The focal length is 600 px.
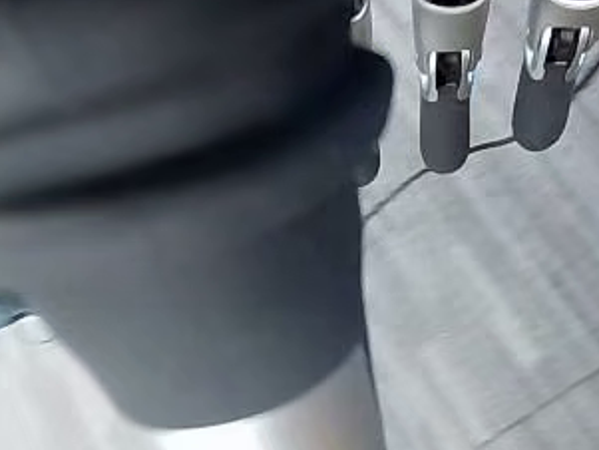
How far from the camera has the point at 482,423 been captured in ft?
2.232

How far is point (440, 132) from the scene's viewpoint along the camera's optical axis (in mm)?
185

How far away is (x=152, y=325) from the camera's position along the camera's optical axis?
0.186 ft

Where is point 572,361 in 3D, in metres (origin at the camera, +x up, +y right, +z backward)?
(-0.145, 0.294, -0.608)

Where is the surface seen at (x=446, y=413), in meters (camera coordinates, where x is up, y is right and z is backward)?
(-0.235, 0.183, -0.716)

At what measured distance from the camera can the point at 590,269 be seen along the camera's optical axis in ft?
1.968

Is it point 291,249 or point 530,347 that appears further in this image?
point 530,347

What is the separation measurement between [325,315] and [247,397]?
0.011 metres

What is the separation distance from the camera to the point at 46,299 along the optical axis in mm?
57

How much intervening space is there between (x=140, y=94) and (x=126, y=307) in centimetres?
1.9

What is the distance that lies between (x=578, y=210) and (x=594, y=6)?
1.761 feet

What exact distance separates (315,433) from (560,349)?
0.633m

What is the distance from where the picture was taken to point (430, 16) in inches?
5.57

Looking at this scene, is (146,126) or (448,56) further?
(448,56)

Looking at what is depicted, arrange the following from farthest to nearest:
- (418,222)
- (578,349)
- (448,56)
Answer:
(418,222) > (578,349) > (448,56)

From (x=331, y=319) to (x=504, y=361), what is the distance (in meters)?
0.665

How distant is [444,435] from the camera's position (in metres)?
0.718

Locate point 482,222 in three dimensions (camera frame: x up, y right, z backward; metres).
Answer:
(0.004, 0.212, -0.687)

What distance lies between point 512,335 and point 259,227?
66.4cm

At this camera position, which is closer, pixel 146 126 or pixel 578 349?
pixel 146 126

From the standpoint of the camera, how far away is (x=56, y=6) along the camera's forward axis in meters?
0.043

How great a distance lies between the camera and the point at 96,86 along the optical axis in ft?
0.155

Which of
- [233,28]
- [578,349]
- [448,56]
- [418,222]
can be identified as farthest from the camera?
[418,222]
